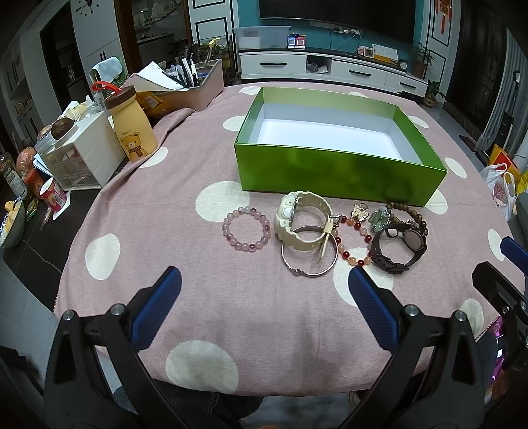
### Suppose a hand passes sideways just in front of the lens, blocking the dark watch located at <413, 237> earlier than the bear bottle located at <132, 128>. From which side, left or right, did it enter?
right

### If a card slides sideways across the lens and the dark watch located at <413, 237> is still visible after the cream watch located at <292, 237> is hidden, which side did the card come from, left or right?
left

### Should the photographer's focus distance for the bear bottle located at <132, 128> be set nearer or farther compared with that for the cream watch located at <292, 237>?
farther

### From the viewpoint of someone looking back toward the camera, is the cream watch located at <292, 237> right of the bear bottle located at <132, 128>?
no

